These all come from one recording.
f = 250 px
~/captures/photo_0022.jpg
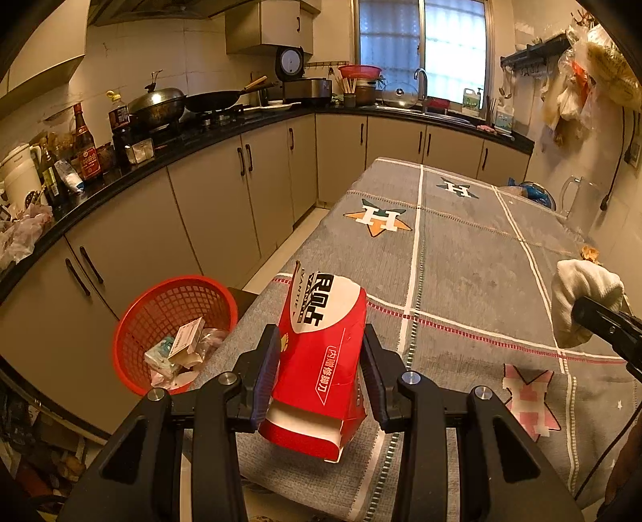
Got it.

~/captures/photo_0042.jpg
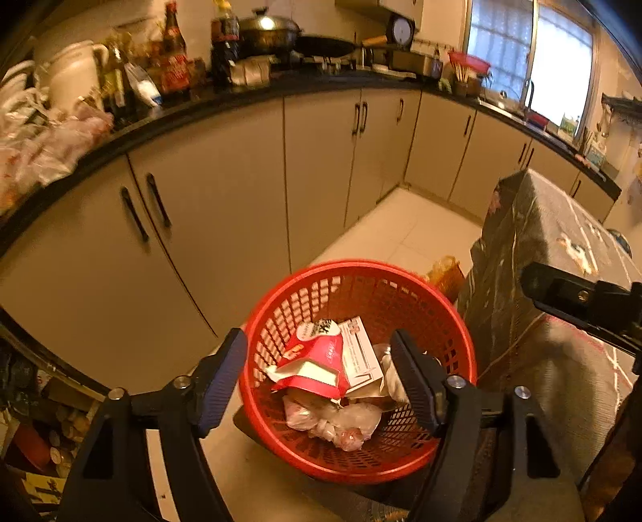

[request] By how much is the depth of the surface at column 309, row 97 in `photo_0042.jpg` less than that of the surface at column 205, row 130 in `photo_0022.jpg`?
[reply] 25.5cm
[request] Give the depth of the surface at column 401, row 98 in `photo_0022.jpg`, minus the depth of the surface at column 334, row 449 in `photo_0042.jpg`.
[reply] 136.8cm
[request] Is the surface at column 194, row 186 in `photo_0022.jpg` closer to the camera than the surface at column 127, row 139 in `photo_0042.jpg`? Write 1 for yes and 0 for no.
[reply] 0
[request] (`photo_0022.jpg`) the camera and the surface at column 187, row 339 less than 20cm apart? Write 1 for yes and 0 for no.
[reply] 0
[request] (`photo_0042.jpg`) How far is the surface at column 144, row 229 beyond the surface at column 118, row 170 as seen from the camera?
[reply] 9.4cm
